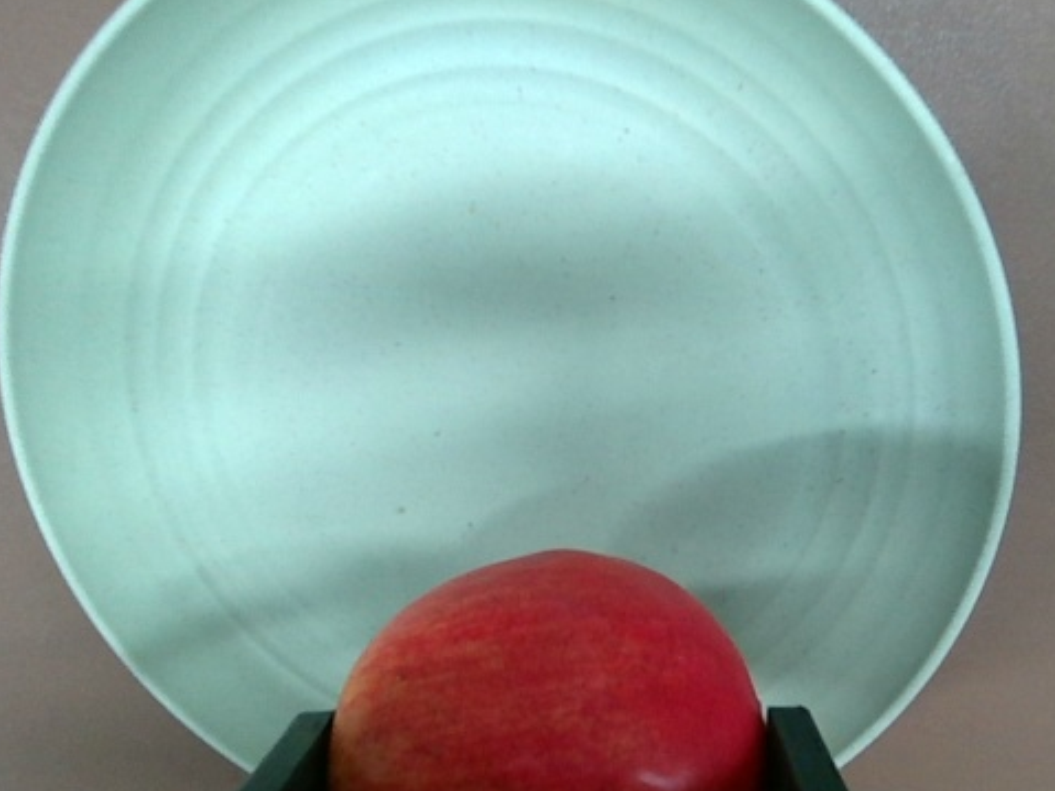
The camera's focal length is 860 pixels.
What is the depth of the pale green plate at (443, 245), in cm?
18.6
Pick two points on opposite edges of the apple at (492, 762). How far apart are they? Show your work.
Real size ≈ 6.9 cm
Edges: (331, 762), (760, 762)
Apparent size = 760 - 331 = 429 px
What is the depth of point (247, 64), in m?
0.181
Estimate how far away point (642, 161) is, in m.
0.185
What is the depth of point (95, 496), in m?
0.215
